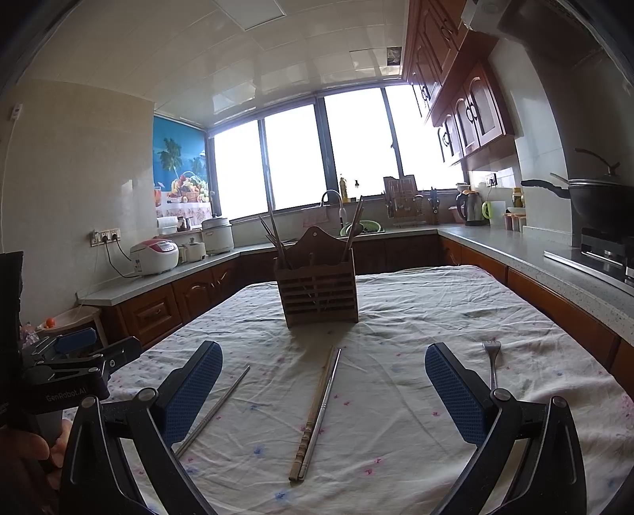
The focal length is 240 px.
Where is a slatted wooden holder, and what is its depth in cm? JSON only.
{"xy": [317, 290], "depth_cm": 45.1}
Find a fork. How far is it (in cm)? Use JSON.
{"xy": [491, 347], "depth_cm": 25.9}
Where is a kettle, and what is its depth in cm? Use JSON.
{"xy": [467, 203], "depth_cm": 138.4}
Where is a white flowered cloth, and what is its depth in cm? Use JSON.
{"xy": [390, 451], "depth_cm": 16.6}
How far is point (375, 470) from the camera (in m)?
0.15
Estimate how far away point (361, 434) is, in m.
0.20
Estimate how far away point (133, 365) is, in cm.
34.5
